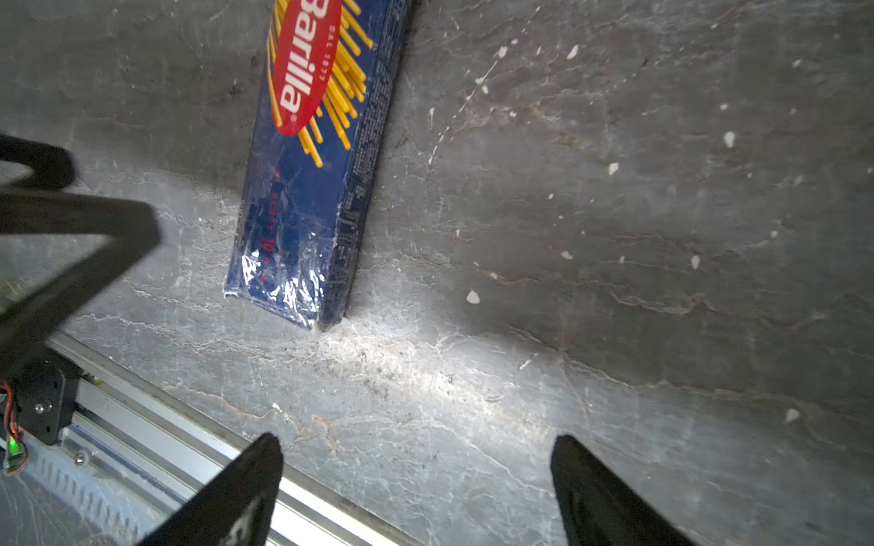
The gripper lines up with the long blue Barilla spaghetti box located at (x=335, y=42) by moving to the left.
With respect to the red logo located at (x=311, y=21), the fingertips show up on the right side of the frame.
Gripper direction (vertical, image) to get away from the red logo located at (x=311, y=21): down.
